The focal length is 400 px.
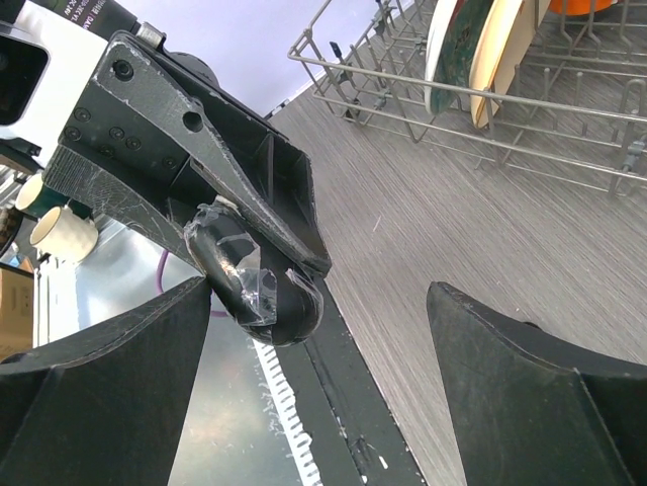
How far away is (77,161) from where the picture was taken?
171mm

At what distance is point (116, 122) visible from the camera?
0.585 feet

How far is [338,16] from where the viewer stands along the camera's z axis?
690mm

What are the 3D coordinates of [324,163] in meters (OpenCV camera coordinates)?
(-0.002, -0.121, 0.609)

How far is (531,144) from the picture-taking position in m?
0.463

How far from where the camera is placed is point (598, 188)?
410mm

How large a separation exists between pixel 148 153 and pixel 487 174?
40.8 centimetres

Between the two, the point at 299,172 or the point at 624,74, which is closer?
the point at 299,172

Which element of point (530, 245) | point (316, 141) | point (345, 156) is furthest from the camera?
point (316, 141)

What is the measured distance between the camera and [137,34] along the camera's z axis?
0.168m

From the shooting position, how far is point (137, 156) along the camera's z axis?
0.619 feet

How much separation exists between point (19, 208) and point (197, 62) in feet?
2.435

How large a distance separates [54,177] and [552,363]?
0.645 ft

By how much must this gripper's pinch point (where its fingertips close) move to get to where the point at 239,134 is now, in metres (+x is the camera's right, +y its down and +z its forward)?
(-0.039, -0.071, 0.044)

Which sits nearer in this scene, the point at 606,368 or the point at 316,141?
the point at 606,368

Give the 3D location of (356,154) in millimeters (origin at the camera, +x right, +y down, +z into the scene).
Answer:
(46, -130, 587)

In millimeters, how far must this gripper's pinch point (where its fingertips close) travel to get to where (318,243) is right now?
26

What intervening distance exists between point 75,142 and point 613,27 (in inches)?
22.38

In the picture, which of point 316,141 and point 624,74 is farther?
point 316,141

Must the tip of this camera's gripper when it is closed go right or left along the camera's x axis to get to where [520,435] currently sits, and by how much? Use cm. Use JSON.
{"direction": "right", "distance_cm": 4.2}

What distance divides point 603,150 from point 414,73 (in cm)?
27.6

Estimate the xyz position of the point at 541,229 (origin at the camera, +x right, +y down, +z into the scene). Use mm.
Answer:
(235, -14, 428)

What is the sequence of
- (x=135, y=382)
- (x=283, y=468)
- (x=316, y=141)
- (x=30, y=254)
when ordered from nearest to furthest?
1. (x=135, y=382)
2. (x=283, y=468)
3. (x=316, y=141)
4. (x=30, y=254)

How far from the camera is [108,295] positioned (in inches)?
28.50

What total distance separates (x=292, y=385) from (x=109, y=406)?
433mm

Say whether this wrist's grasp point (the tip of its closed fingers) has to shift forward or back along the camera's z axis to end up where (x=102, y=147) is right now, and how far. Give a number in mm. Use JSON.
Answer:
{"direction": "forward", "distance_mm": 33}

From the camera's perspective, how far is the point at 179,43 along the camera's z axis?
0.630m
